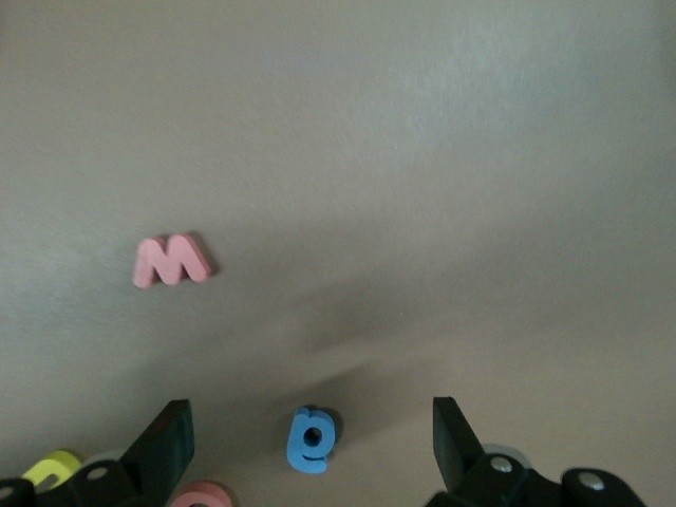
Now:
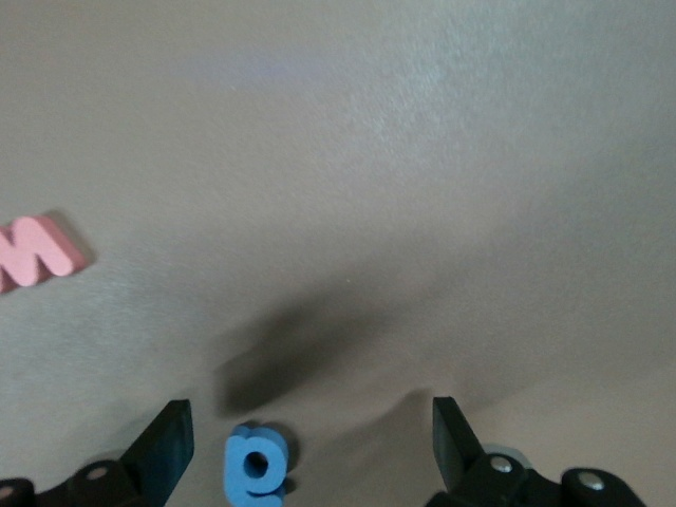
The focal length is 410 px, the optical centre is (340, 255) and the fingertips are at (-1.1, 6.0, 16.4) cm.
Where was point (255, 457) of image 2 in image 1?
[312, 431]
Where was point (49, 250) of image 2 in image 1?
[191, 262]
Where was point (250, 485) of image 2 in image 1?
[306, 451]
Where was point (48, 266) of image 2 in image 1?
[188, 273]
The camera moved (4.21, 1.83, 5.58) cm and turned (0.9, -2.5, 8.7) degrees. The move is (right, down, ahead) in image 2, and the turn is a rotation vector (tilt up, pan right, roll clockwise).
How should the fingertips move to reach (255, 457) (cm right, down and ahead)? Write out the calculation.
In image 1: (312, 431)
Lens distortion: small
With the camera's turn undone = (312, 431) rotated by (-0.9, 2.5, -8.7) degrees = (357, 439)
Shift in x = 357 − 255 = 102 px
Pixels from centre = 357 − 340 = 17 px
Depth = (focal length × move right − pixels from centre × move ahead) ÷ shift = (410 × 4.21 − 17 × 5.58) ÷ 102 = (1726.1 − 94.86) ÷ 102 = 1631.24 ÷ 102 = 16.0 cm
Right of the camera = (x − centre x) × depth ÷ focal length = (255 − 340) × 16.0 ÷ 410 = -3.3 cm
Down from the camera = (y − centre y) × depth ÷ focal length = (457 − 255) × 16.0 ÷ 410 = 7.9 cm
Offset = (right, down, depth) − fingertips = (-3.3, 7.9, 16.0) − (-1.1, 6.0, 16.4) = (-2.2, 1.9, -0.4) cm
Would the fingertips close on that exact spot? no
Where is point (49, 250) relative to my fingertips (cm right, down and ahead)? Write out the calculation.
In image 1: (191, 262)
Lens distortion: small
With the camera's turn undone = (191, 262) rotated by (-0.9, 2.5, -8.7) degrees = (214, 289)
Shift in x = 214 − 49 = 165 px
Pixels from centre = 214 − 340 = -126 px
Depth = (focal length × move right − pixels from centre × move ahead) ÷ shift = (410 × 4.21 − (-126) × 5.58) ÷ 165 = (1726.1 − (-703.08)) ÷ 165 = 2429.18 ÷ 165 = 14.7 cm
Right of the camera ≈ -10.6 cm
Down from the camera ≈ -0.2 cm
Offset = (right, down, depth) − fingertips = (-10.6, -0.2, 14.7) − (-1.1, 6.0, 16.4) = (-9.5, -6.2, -1.7) cm
Would the fingertips close on that exact spot? no
